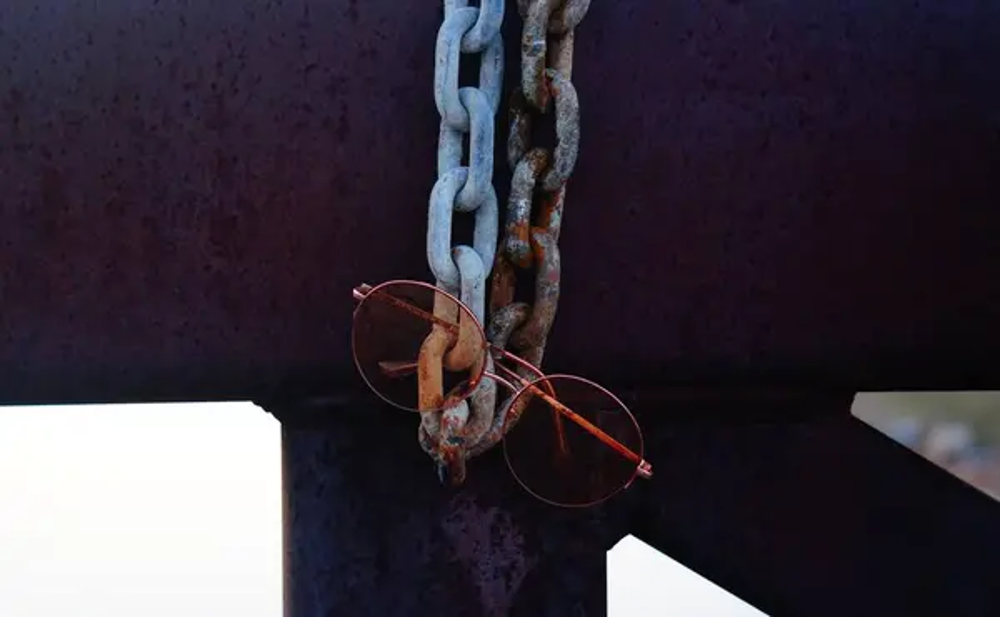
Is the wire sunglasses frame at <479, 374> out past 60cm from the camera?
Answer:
Yep
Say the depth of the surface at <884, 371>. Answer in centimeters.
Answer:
81.6cm
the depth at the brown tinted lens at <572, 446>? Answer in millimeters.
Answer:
800mm
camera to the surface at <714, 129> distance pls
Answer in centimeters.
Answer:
79.5cm
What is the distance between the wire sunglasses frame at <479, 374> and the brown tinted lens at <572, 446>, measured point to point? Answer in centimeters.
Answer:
5.8cm
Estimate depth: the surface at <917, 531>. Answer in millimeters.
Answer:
872mm
